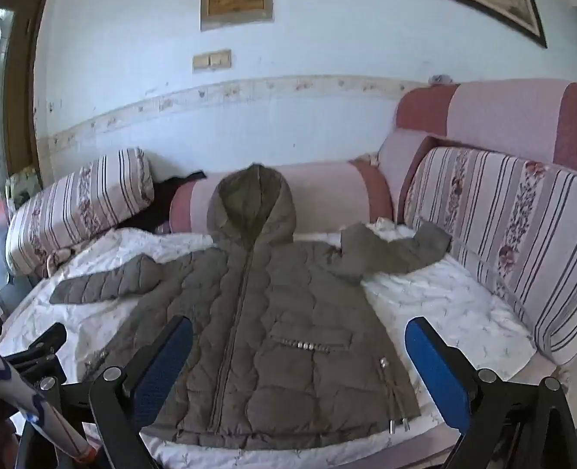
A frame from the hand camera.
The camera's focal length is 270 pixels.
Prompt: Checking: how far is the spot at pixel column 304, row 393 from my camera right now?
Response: 32.0 centimeters.

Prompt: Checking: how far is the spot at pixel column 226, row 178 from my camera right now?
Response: 79.1 centimeters.

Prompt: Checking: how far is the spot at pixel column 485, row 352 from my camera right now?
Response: 33.9 centimeters.

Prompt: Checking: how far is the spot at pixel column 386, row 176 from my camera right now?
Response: 98.8 centimeters.

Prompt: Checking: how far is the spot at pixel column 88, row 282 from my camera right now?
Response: 62.1 centimeters.

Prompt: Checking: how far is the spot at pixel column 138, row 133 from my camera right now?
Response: 101.3 centimeters.

